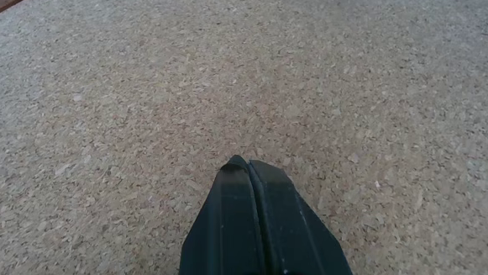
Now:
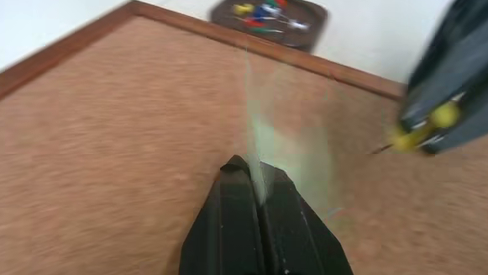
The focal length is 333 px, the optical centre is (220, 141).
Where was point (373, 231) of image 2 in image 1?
[358, 59]
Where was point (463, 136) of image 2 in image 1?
moved
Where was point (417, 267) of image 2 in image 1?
[399, 82]
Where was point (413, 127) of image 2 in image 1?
moved
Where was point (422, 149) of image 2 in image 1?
moved
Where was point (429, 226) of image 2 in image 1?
[418, 55]
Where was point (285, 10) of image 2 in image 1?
out of view
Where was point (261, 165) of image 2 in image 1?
on the gripper
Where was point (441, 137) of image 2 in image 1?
moved
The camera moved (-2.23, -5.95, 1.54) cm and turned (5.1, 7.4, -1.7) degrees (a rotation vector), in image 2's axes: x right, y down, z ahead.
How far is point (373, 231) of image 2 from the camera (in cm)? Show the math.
Match in image 1: (358, 59)
Lens distortion: small
Without the rotation = (358, 59) rotated by (-5.1, -7.4, 1.7) degrees = (310, 96)
Parallax in y = 96 - 231 = -135 px
Pixels from centre = 96 - 141 = -45 px
Depth = (focal length * move down - pixels from centre * move ahead) / parallax = (333 * (-5.95) - (-45) * 1.54) / (-135) = (-1981.35 - (-69.3)) / (-135) = -1912.05 / (-135) = 14.2 cm
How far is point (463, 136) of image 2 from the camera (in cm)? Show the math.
Match in image 1: it moved, so can't triangulate
Estimated depth ≈ 7.3 cm
